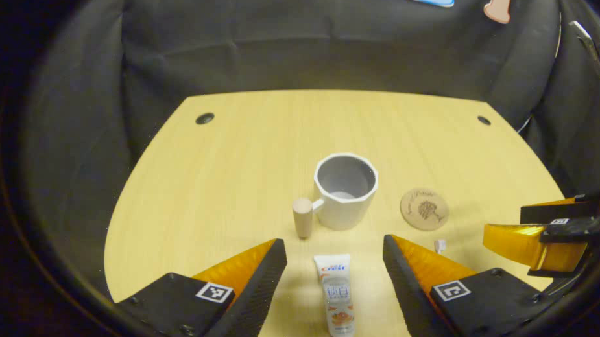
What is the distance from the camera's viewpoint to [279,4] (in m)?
0.443

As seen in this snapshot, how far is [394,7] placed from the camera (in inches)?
15.65

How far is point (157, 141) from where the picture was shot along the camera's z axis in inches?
20.19

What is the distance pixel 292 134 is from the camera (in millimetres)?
505

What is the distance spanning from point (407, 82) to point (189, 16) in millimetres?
872

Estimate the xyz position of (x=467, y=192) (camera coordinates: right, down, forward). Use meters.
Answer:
(0.356, 0.073, 0.337)

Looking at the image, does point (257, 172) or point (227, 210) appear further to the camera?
point (257, 172)

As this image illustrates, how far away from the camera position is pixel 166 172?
1.395 ft

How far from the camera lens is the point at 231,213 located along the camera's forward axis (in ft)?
1.147

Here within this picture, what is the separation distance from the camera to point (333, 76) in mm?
636

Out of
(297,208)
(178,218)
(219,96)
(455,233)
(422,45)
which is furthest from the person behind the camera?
(219,96)

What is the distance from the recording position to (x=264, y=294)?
0.097 metres

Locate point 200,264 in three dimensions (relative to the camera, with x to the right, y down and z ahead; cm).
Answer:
(-17.0, 18.2, 27.8)

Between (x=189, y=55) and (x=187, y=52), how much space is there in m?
0.018

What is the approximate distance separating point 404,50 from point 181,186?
78.8cm

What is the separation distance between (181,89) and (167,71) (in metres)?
0.119

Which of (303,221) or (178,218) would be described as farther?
(178,218)

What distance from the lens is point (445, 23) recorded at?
15.21 inches

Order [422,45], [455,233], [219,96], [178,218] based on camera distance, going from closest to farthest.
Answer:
[455,233] < [178,218] < [422,45] < [219,96]

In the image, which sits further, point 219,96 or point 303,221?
point 219,96

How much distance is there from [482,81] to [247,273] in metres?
0.998

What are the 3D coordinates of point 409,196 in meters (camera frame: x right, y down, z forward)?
(0.206, 0.066, 0.351)

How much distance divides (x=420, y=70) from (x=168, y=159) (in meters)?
0.857
